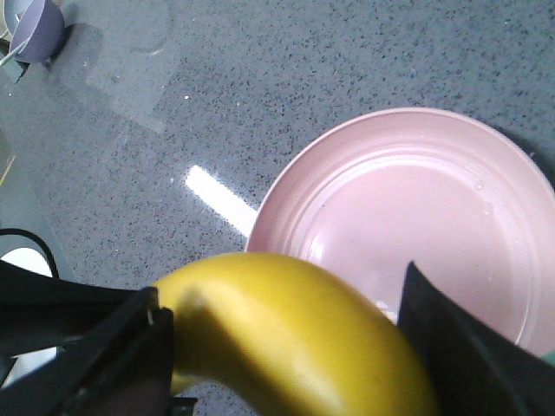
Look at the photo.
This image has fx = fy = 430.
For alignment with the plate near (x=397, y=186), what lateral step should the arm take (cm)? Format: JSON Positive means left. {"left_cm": -7.4}
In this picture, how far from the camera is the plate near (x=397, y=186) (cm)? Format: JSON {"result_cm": 27.4}
